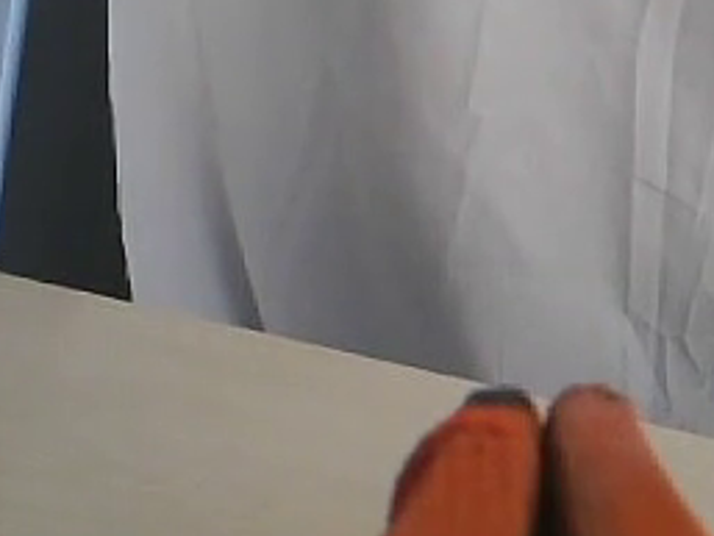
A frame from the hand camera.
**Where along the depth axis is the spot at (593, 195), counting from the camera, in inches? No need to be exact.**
It's about 29 inches away.

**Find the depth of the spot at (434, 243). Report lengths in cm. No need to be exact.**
Roughly 76 centimetres from the viewpoint.

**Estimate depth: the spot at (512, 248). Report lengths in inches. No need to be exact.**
Roughly 30 inches.

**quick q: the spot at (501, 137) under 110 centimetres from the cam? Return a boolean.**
True

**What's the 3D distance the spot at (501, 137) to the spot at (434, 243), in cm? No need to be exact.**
They're about 7 centimetres apart.

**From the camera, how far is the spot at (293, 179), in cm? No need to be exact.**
It's roughly 79 centimetres from the lens.

